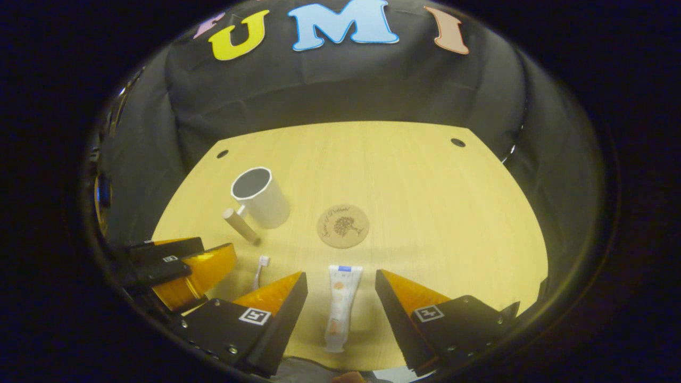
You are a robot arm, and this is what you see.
Jaw opening for the round brown coaster at (343,221)? Tell me briefly.
9.2 cm wide.

The toothbrush at (263,261) is how far from the round brown coaster at (343,221)? Tell me briefly.
Around 16.3 cm, point to point.

